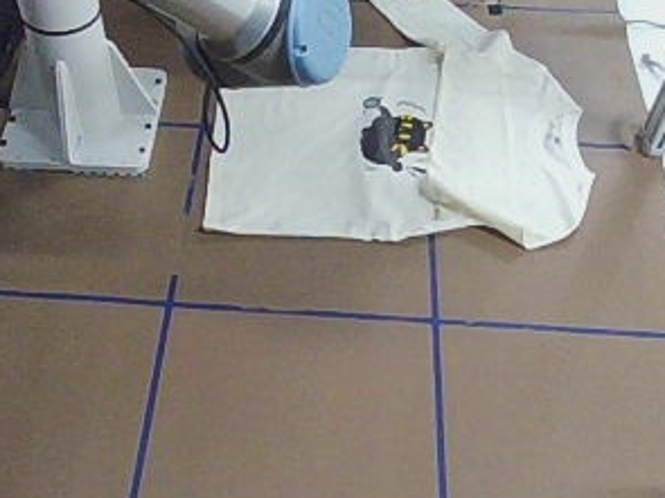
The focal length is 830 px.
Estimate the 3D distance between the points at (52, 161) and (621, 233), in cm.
94.4
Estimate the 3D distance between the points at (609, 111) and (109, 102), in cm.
89.0
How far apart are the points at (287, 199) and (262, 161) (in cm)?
10.1
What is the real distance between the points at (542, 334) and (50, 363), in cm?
71.4
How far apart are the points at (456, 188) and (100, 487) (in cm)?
74.9
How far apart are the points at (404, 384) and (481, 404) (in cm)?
10.9
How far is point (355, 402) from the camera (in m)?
1.155
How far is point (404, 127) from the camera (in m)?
1.480
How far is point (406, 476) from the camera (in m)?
1.090
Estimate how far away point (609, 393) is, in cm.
116.7
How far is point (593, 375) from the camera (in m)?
1.186
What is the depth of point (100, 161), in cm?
141.4
